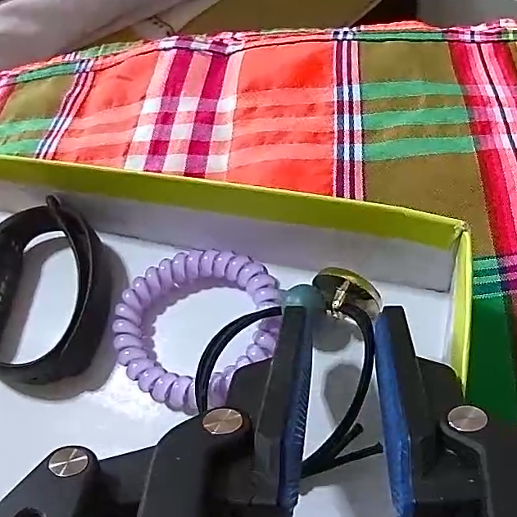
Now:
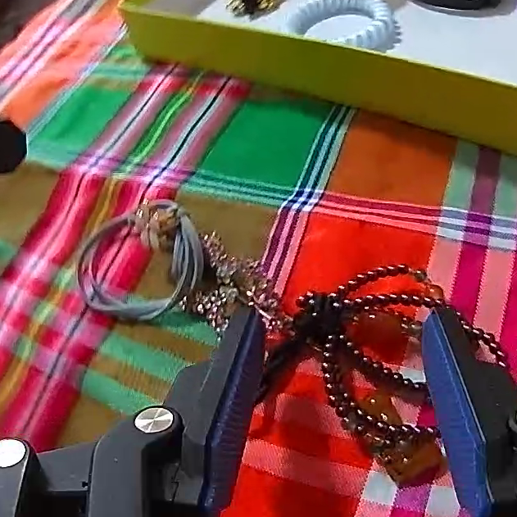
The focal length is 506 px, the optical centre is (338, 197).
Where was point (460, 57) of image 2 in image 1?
hidden
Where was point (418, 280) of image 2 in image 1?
out of view
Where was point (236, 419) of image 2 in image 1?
on the gripper
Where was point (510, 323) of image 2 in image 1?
out of view
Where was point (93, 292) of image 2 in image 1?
out of view
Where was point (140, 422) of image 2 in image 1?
on the gripper
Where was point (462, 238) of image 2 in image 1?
out of view
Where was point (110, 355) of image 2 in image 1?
out of view
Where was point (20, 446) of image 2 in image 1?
on the gripper
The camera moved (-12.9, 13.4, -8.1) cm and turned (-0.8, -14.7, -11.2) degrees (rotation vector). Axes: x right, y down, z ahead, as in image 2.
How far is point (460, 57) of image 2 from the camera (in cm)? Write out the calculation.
In image 1: hidden, so can't triangulate
Depth by eye ≈ 21.2 cm
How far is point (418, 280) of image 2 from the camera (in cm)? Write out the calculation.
In image 1: out of view, so can't triangulate
Depth by eye ≈ 14.8 cm
